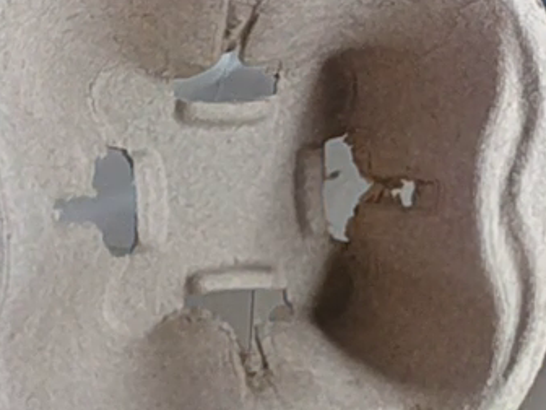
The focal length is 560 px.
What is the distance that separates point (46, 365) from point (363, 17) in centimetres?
8.1

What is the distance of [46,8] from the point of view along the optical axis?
0.255 feet

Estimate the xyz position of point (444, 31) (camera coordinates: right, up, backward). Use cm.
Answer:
(2.9, 3.0, -8.9)

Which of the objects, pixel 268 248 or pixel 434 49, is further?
pixel 268 248

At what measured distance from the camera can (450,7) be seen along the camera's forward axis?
0.086 metres

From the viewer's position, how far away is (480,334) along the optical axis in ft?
0.300

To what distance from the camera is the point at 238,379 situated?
0.096m

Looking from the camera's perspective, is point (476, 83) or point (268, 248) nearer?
point (476, 83)

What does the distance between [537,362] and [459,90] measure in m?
0.050

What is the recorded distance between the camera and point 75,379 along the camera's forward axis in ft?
0.295

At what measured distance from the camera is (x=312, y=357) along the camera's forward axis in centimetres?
10.6

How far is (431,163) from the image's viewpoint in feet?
0.319

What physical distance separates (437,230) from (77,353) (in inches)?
2.69

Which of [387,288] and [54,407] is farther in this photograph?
[387,288]

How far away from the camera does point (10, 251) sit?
8.0 cm

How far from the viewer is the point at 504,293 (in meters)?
0.088

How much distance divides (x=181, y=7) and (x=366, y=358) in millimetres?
74

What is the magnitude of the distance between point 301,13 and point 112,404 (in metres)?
0.075

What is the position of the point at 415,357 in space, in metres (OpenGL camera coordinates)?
(0.027, -0.029, -0.101)

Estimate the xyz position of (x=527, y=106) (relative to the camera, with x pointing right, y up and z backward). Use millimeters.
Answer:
(42, 17, -85)

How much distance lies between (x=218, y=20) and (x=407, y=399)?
7.5 centimetres
